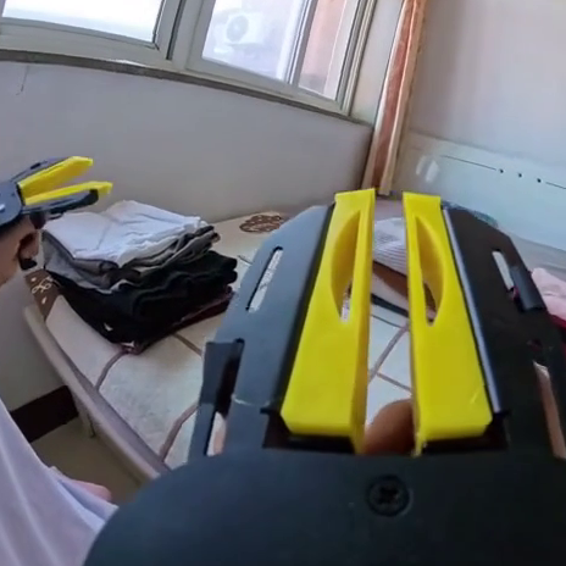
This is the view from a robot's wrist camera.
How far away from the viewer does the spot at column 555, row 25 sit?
144.3 cm, roughly.
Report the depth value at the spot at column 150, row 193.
The depth is 119.2 cm.
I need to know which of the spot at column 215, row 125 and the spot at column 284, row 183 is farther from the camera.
My answer is the spot at column 284, row 183.
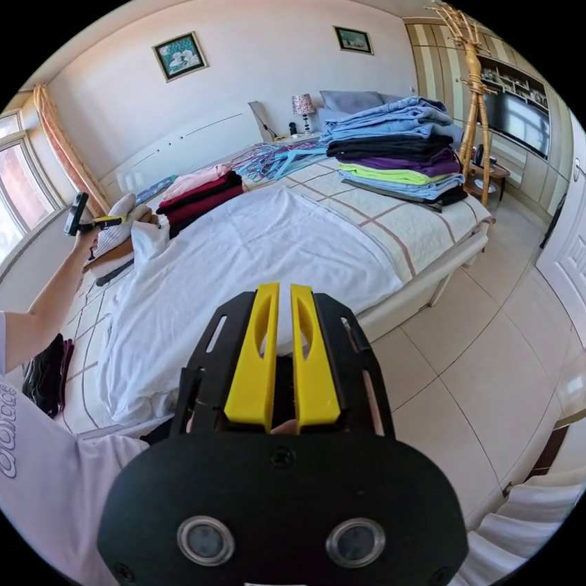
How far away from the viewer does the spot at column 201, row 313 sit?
40.3 cm, roughly.
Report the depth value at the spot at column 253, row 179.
The depth is 96.4 cm.
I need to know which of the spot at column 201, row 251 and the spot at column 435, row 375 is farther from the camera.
My answer is the spot at column 435, row 375.
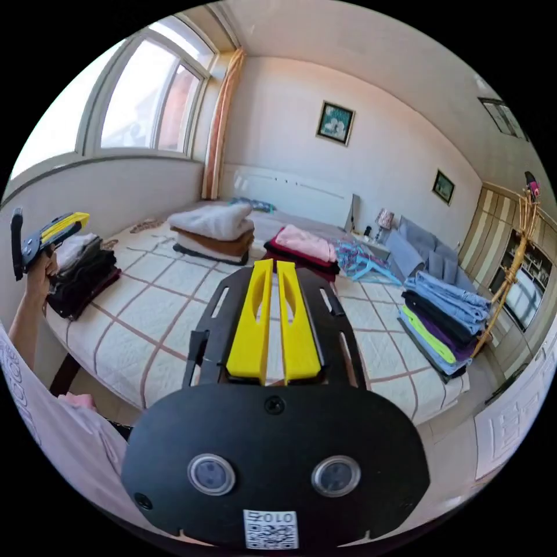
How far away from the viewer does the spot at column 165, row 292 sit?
51.3 cm, roughly.
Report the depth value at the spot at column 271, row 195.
The depth is 217.1 cm.
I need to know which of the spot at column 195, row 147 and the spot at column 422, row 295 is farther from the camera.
My answer is the spot at column 195, row 147.
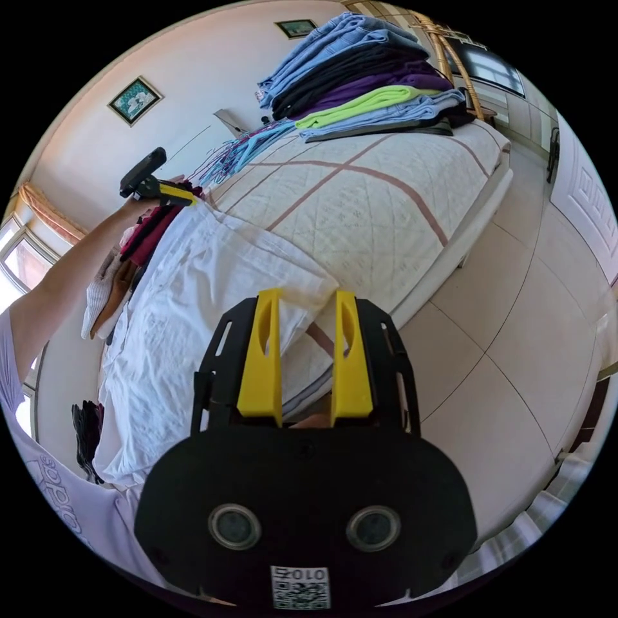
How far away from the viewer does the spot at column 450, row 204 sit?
17.0 cm, roughly.
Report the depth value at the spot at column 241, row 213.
The depth is 29.3 cm.
